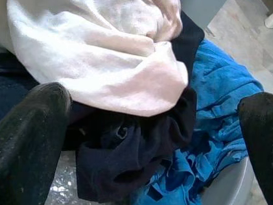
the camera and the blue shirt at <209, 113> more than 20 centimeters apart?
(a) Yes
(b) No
(a) Yes
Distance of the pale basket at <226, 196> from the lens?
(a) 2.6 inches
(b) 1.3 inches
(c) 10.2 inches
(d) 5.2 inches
(c) 10.2 inches
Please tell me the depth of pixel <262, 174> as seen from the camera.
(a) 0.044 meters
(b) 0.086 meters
(b) 0.086 meters
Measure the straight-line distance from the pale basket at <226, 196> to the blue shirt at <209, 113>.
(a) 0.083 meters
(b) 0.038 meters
(a) 0.083 meters
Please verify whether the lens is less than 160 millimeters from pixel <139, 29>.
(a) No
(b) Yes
(a) No
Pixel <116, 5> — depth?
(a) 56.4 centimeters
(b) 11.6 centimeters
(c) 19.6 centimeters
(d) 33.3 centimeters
(c) 19.6 centimeters
